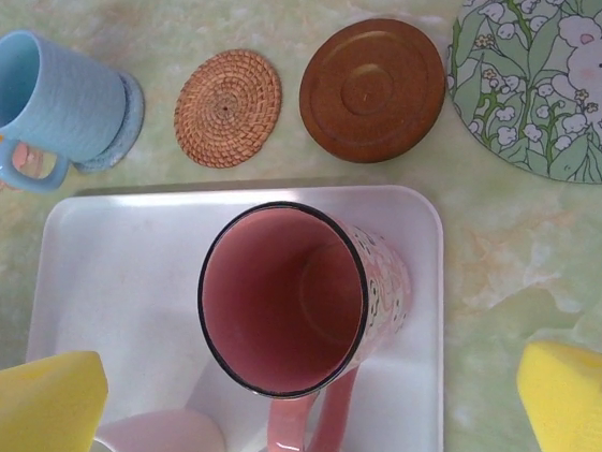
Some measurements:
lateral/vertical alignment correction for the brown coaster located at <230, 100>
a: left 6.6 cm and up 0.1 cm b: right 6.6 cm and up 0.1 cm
a
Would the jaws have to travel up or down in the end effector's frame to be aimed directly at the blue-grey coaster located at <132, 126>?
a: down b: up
a
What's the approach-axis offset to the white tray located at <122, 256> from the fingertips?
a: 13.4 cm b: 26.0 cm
b
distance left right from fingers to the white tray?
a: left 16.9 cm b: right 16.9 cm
a
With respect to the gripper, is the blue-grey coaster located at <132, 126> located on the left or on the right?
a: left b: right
a
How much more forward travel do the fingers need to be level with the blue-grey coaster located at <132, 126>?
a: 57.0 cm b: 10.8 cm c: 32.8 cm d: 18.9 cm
c
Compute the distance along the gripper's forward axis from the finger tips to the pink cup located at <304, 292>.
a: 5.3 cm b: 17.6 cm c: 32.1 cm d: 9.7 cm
b
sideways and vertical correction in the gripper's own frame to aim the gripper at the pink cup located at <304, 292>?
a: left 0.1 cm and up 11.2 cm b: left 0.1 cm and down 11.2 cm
b
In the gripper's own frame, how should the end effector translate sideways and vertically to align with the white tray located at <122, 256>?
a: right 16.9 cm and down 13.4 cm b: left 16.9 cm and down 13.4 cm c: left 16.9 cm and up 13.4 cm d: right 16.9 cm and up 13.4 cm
b
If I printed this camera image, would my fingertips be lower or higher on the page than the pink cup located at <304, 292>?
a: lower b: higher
a
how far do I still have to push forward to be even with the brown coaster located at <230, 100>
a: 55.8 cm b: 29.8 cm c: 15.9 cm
b
